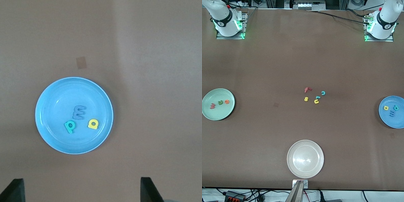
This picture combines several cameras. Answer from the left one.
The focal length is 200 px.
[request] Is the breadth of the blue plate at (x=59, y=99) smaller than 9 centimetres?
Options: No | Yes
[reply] No
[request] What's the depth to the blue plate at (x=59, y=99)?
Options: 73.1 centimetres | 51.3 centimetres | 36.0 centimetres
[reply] 51.3 centimetres
